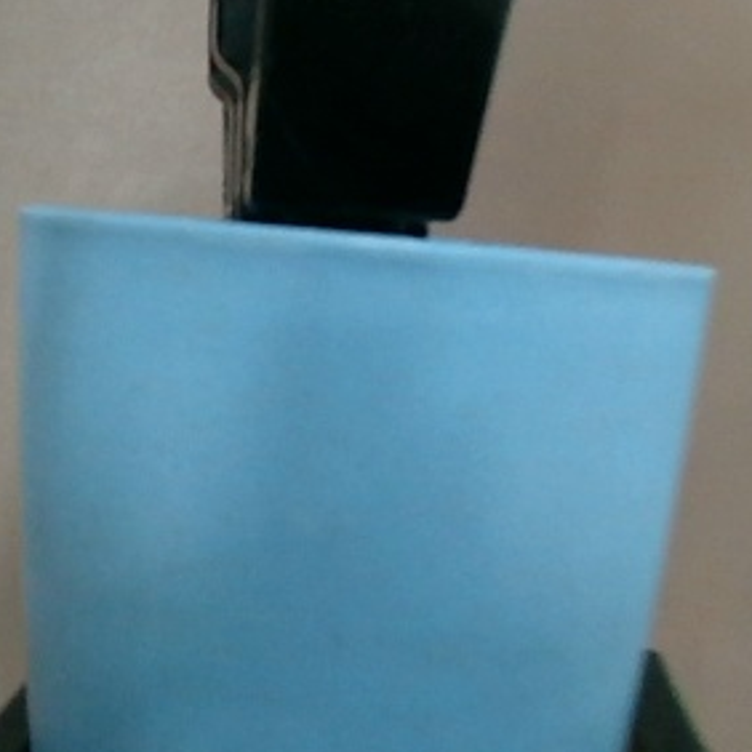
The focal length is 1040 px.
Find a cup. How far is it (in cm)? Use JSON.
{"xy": [350, 481], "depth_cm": 8.8}
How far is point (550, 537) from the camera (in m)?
0.10
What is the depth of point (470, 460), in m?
0.09
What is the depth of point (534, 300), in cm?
8.8
